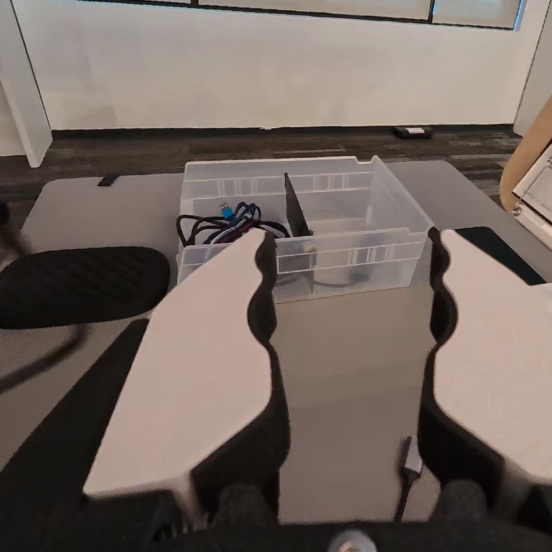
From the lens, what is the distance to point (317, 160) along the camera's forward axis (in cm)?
63.7

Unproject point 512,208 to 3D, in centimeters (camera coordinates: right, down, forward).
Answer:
(27.9, -7.9, 46.1)

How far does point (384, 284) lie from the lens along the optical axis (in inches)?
21.60

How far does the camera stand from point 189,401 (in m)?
0.079

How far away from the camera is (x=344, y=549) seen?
0.053m

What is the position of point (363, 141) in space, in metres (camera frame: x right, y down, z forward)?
(0.648, -0.970, 2.992)

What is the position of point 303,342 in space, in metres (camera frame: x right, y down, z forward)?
(0.035, 0.073, 0.488)

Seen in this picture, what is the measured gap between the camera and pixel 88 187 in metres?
0.786

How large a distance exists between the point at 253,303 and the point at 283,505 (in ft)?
1.007

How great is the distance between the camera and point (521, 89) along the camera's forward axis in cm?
311.2

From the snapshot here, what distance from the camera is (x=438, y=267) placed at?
0.111 meters

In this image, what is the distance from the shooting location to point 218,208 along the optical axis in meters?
0.660

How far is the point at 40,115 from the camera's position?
105.83 inches

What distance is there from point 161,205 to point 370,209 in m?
0.335
